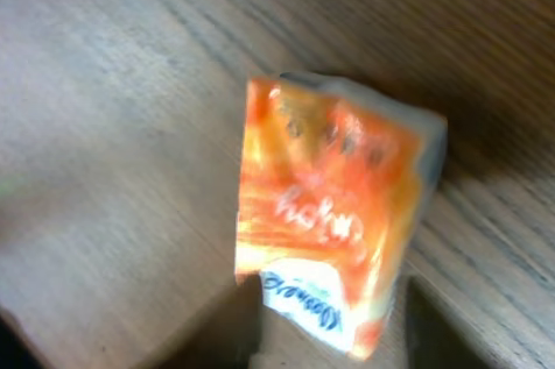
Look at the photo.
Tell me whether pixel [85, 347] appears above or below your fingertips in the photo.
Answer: below
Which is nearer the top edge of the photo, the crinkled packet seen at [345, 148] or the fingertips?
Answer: the crinkled packet seen at [345, 148]
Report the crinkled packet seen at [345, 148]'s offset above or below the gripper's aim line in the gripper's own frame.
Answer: up: 3.6 cm
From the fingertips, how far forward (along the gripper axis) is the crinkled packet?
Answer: 1.1 cm
